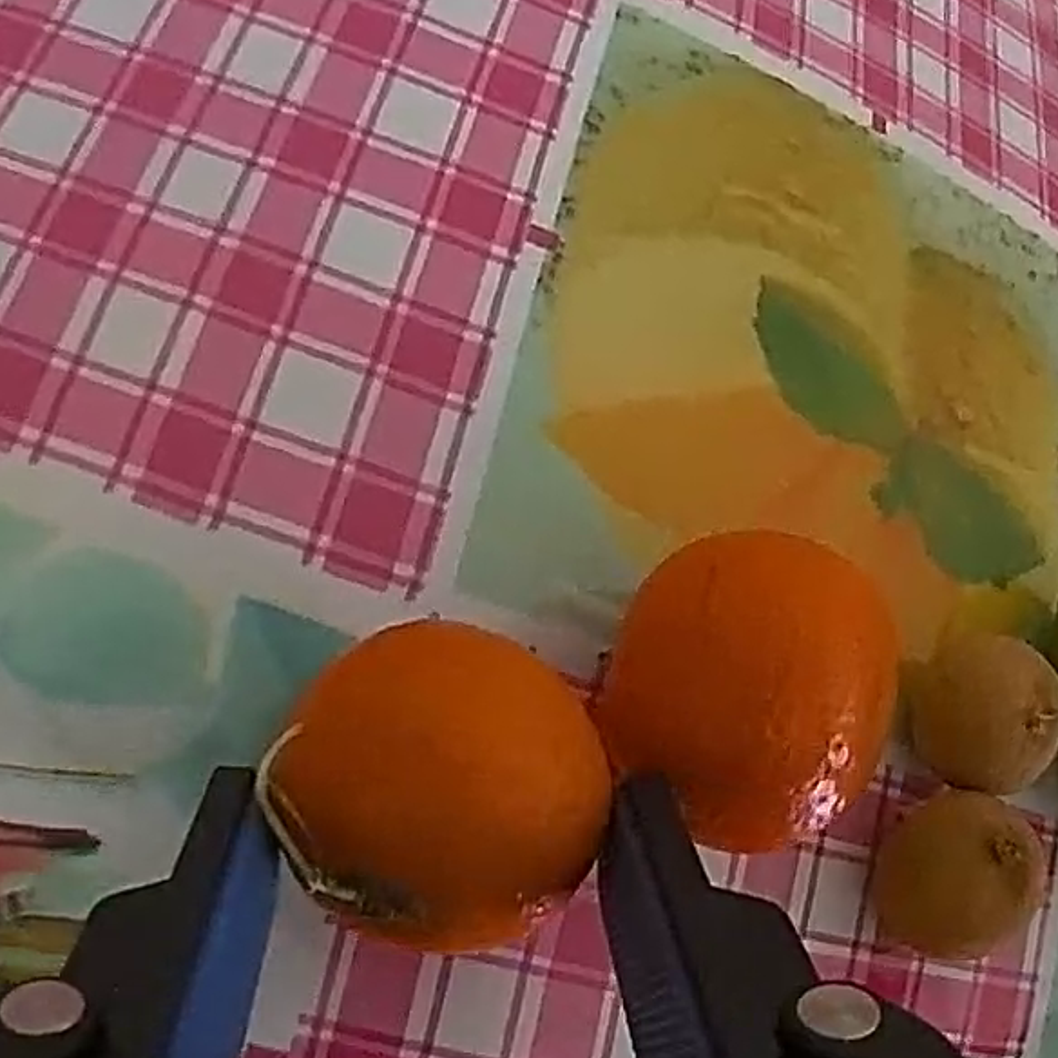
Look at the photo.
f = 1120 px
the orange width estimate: 3.3 cm
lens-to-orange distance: 10.0 cm
